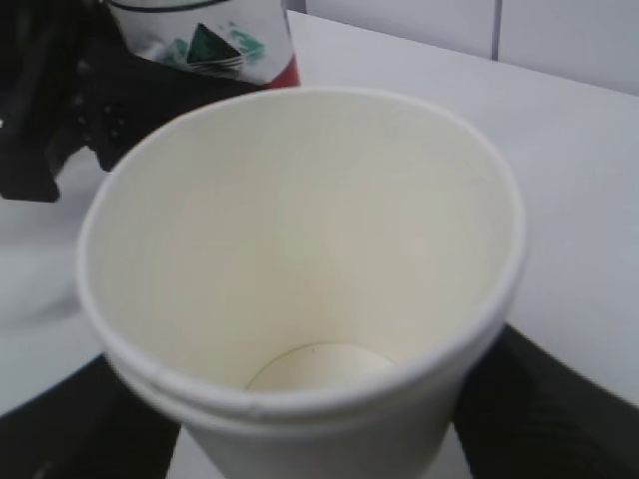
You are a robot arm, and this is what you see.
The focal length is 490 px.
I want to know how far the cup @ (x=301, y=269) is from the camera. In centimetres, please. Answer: Maybe 14.2 centimetres.
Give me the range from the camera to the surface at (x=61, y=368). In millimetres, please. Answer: I'd estimate 222 millimetres.
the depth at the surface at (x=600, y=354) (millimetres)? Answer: Its depth is about 190 millimetres.
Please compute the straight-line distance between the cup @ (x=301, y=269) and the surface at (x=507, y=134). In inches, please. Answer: Close to 10.1 inches.
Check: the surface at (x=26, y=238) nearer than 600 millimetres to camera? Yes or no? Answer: Yes.
